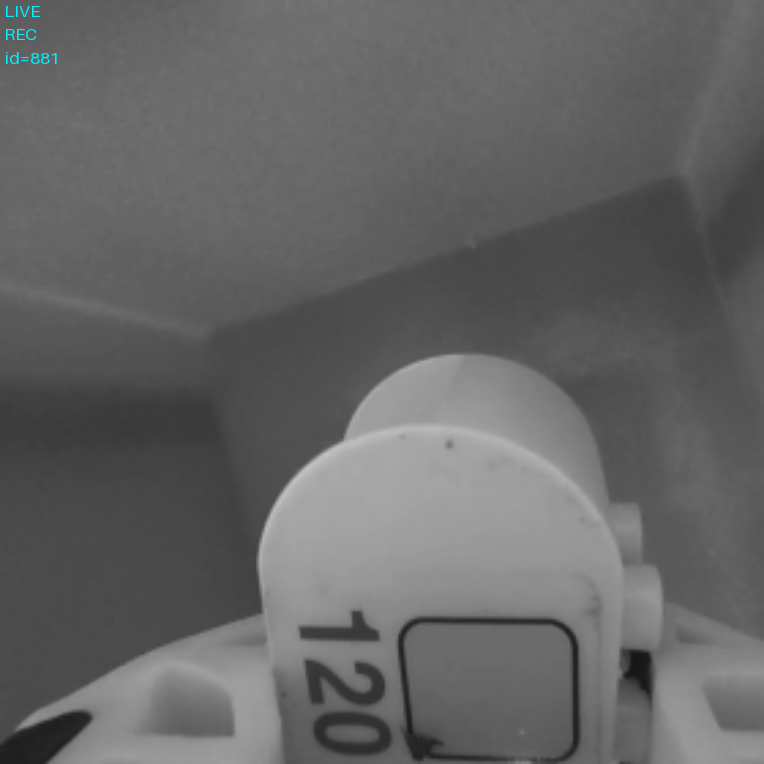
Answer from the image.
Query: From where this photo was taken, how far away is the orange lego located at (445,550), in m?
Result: 0.060 m
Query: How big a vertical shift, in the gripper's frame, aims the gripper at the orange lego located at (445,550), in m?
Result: Up: 0.033 m
